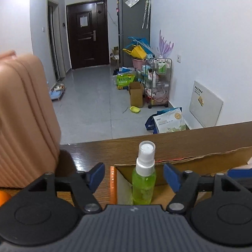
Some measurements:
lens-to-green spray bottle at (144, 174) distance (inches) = 6.3
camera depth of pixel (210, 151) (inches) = 11.8
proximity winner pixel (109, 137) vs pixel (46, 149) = pixel (46, 149)
